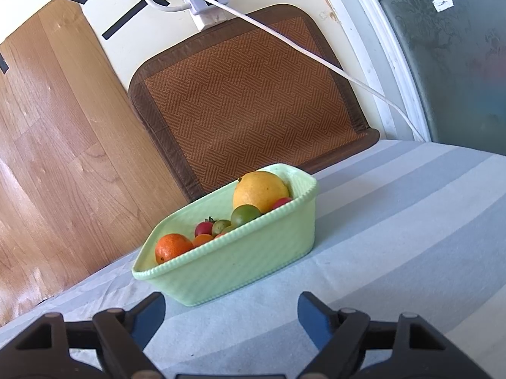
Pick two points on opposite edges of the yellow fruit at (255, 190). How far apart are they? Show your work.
Physical span: about 5.5 cm
Edges: (235, 187), (288, 196)
Span in pixels = sqrt((288 - 235)^2 + (196 - 187)^2) = 54 px
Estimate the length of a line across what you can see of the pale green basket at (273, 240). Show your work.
Physical span: about 14.5 cm
Edges: (145, 280), (316, 195)
Span in pixels = sqrt((316 - 145)^2 + (280 - 195)^2) = 191 px
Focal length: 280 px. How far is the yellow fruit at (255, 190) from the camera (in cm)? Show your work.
Depth = focal length * physical span / span in pixels = 280 * 5.5 / 54 = 28.5 cm
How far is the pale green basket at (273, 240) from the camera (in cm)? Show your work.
Depth = focal length * physical span / span in pixels = 280 * 14.5 / 191 = 21.3 cm
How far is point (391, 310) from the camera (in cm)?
13.4
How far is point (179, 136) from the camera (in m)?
0.471
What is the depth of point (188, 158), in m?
0.486
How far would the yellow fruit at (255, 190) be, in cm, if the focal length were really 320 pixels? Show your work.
Depth = focal length * physical span / span in pixels = 320 * 5.5 / 54 = 32.6 cm
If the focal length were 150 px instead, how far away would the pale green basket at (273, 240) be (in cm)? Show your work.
Depth = focal length * physical span / span in pixels = 150 * 14.5 / 191 = 11.4 cm
